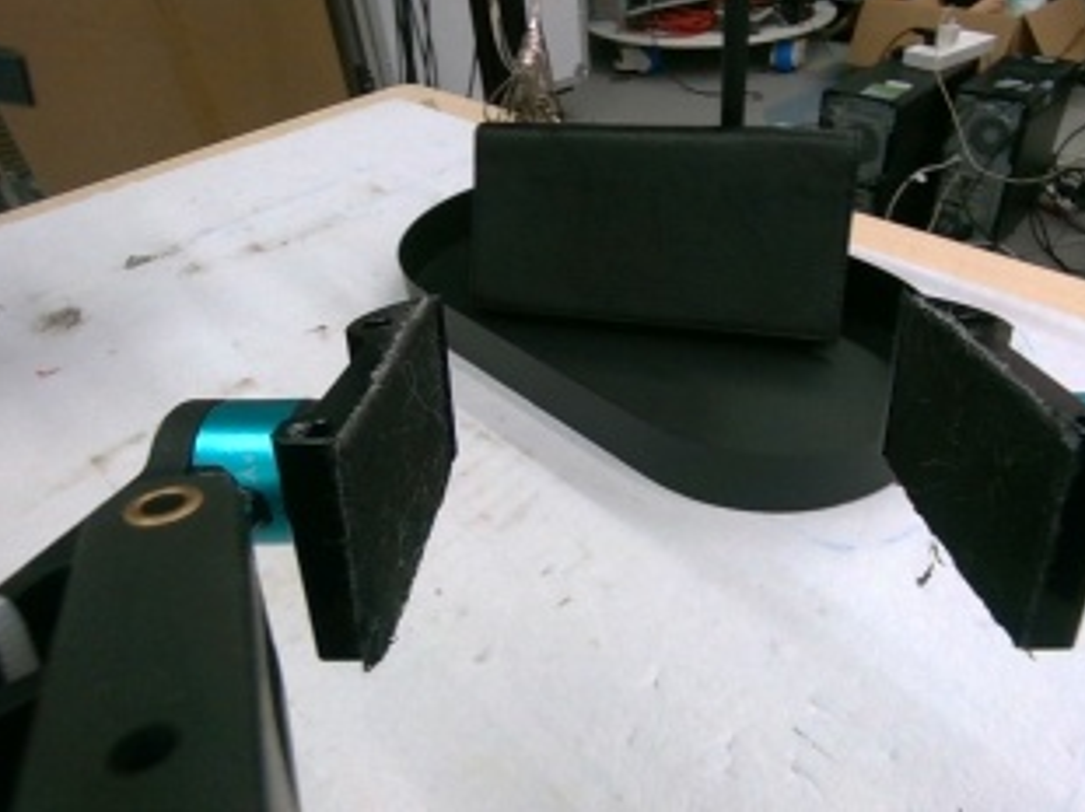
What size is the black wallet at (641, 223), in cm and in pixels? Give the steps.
Actual span ~ 18.4 cm
Endpoints: (472, 214), (850, 236)
Apparent span = sqrt((850 - 472)**2 + (236 - 214)**2) = 379 px
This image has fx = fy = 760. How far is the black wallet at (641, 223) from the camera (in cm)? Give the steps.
Depth = focal length * actual span / apparent span = 760 * 18.4 / 379 = 36.9 cm
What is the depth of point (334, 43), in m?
1.85
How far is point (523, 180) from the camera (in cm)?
37.8
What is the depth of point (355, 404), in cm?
8.3
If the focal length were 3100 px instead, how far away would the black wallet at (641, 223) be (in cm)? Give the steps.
Depth = focal length * actual span / apparent span = 3100 * 18.4 / 379 = 150.5 cm
